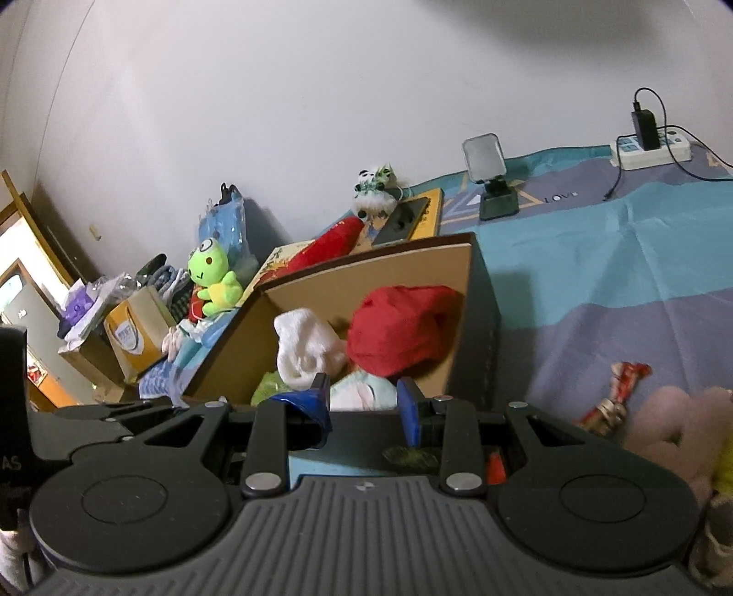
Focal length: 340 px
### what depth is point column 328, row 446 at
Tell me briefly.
The camera is 28.1 centimetres from point column 328, row 446.

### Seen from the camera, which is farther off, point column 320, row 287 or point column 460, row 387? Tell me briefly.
Point column 320, row 287 is the farther one.

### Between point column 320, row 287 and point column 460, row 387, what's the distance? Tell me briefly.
Approximately 28.0 centimetres.

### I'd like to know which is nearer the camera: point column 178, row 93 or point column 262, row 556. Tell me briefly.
Point column 262, row 556 is closer to the camera.

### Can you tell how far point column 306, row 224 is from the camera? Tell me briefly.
Close to 90.5 centimetres.

